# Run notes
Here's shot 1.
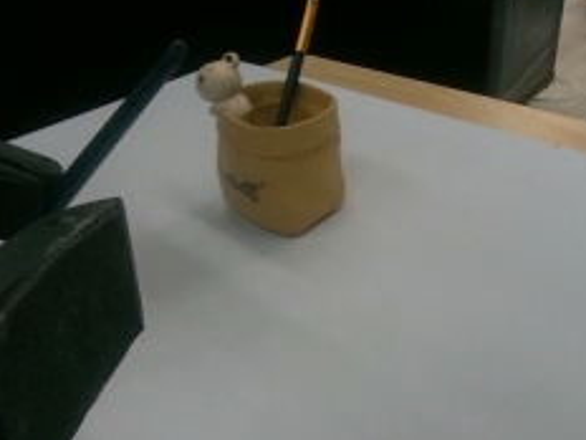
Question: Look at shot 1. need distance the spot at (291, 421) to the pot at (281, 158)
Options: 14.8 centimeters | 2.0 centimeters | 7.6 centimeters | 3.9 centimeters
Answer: 14.8 centimeters

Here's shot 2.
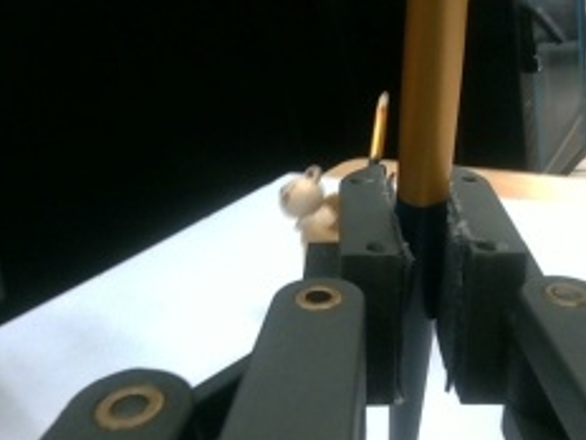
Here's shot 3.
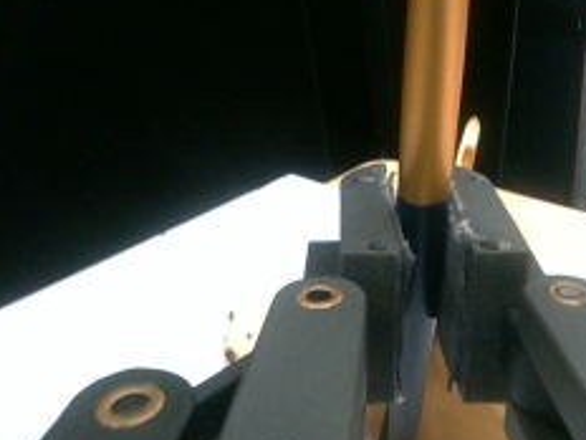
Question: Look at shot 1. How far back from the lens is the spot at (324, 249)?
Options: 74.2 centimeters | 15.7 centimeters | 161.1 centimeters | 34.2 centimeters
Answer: 34.2 centimeters

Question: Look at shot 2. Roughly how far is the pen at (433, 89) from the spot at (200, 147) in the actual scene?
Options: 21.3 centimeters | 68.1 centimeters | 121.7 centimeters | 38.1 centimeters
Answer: 121.7 centimeters

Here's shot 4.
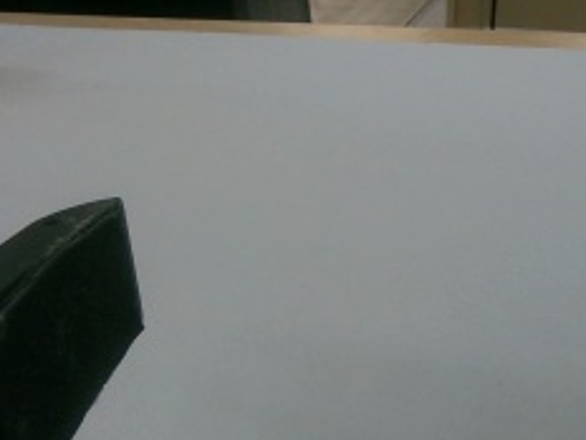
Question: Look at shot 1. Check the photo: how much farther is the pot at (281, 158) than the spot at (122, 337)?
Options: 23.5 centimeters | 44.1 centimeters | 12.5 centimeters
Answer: 23.5 centimeters

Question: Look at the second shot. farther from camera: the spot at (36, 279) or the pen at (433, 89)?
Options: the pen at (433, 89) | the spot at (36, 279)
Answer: the spot at (36, 279)

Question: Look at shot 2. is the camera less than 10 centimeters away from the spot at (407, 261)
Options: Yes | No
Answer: Yes

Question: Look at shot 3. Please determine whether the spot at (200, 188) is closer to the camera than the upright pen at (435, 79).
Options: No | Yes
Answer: No

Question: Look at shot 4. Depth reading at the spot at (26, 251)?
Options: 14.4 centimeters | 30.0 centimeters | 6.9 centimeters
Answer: 6.9 centimeters

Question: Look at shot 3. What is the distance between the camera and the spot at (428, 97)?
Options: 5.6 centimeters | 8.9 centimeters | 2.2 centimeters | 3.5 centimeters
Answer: 8.9 centimeters

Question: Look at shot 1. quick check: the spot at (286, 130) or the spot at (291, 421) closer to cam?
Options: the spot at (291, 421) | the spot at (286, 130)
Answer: the spot at (291, 421)

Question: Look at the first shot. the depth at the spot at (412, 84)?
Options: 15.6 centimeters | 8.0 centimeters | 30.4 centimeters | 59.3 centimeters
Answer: 59.3 centimeters

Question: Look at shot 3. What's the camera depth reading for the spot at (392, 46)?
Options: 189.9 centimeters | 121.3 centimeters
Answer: 121.3 centimeters

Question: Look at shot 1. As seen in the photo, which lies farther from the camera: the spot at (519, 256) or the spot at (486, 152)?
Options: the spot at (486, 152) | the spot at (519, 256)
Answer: the spot at (486, 152)

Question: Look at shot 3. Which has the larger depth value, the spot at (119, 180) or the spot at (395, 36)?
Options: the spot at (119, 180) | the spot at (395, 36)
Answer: the spot at (395, 36)

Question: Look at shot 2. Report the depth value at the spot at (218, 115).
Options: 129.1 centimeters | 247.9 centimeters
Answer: 129.1 centimeters

